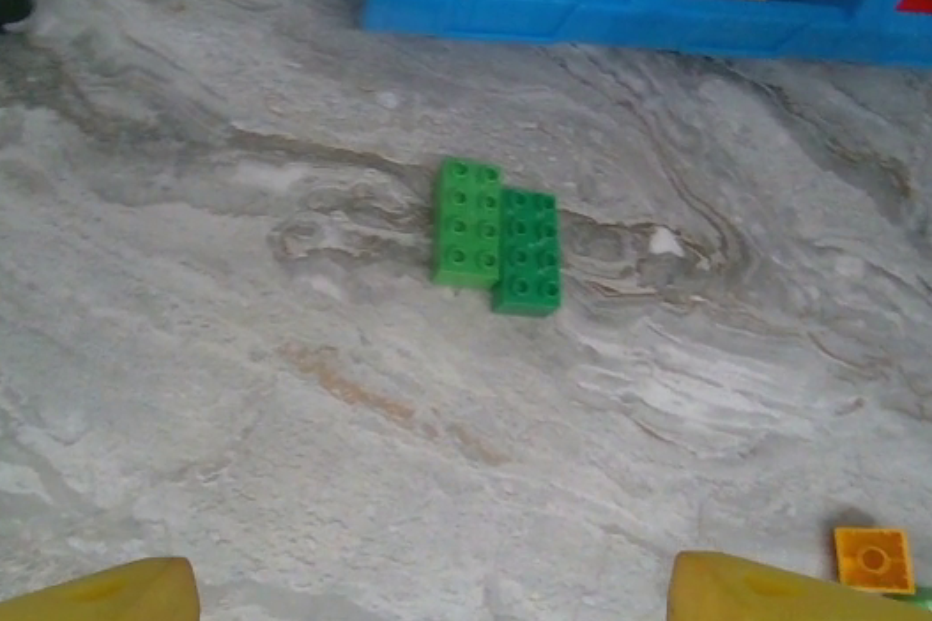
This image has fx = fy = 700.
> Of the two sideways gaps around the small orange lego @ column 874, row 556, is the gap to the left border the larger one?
yes
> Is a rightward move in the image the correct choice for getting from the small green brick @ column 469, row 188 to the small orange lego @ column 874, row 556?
yes
